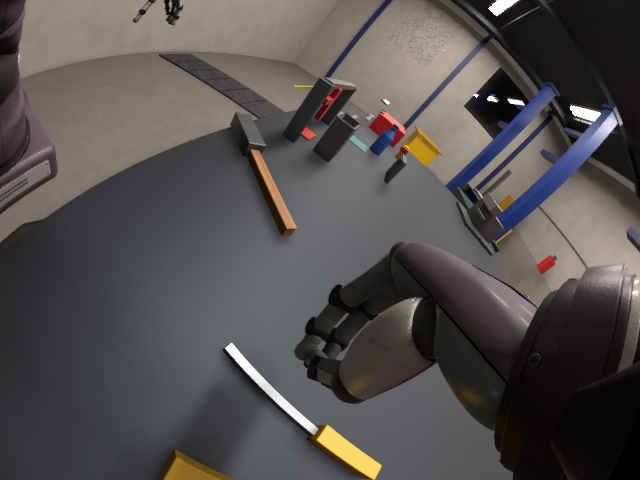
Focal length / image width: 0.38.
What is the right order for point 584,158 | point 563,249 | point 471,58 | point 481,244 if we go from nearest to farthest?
point 481,244
point 584,158
point 563,249
point 471,58

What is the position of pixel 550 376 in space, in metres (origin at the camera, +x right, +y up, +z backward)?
(0.043, -0.025, -0.026)

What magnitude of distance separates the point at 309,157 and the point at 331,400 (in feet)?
2.262

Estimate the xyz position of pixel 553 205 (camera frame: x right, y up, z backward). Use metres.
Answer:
(7.290, 1.077, -5.135)

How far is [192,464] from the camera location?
0.148 metres

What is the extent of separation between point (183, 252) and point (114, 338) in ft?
0.563

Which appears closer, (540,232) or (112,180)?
(112,180)

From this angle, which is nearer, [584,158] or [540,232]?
[584,158]

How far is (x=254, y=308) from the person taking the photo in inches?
14.17

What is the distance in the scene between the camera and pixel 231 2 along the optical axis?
2.722 meters

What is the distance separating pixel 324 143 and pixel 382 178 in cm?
38.7

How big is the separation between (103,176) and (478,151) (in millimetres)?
8931

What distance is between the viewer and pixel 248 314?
1.141ft

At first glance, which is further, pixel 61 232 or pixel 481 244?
pixel 481 244

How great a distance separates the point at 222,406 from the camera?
0.242 metres

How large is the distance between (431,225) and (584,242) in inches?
259.60

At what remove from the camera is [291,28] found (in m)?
4.904

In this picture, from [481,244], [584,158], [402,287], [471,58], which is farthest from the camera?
[471,58]

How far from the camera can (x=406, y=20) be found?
4978 millimetres

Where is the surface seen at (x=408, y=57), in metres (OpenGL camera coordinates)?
(2.699, 5.565, -5.693)

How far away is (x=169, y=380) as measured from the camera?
0.738ft

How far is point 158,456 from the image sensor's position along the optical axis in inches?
6.11

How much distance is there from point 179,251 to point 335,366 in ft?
1.051
